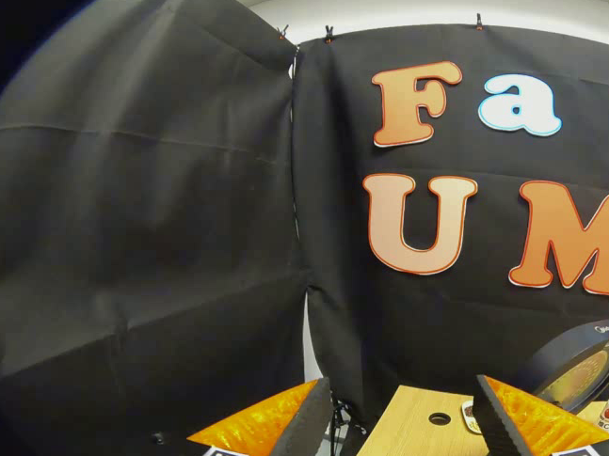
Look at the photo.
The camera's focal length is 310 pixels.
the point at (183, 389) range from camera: 53 cm.
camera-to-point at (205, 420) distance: 56 cm.
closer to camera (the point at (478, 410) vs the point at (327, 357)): The point at (478, 410).
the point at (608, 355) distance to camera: 21 cm.
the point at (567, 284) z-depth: 53 cm.
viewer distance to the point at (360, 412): 102 cm.
